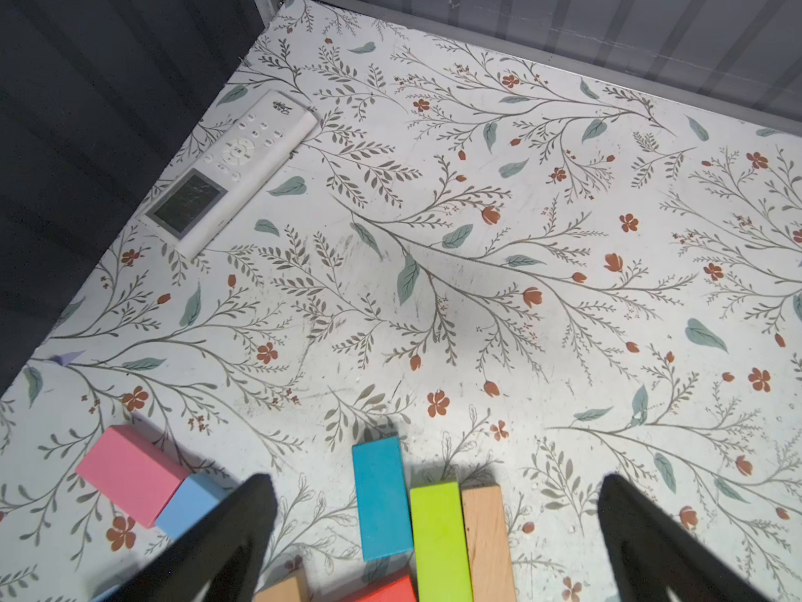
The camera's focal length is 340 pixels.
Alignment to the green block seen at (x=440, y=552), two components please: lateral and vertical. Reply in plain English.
Correction is 3 millimeters right and 128 millimeters down.
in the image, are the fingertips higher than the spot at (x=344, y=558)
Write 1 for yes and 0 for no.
1.
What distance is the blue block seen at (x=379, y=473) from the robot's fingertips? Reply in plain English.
Distance is 131 millimeters.
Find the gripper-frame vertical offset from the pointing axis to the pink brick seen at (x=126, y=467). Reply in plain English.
Move the gripper 93 millimeters down.
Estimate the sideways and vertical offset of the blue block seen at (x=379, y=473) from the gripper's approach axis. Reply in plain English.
It's 34 millimeters left and 98 millimeters down.
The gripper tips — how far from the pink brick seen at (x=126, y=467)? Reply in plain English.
approx 224 millimeters
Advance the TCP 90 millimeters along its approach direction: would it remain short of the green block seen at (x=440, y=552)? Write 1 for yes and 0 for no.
0
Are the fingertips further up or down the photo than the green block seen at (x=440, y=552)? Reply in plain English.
The fingertips are further up in the photo.
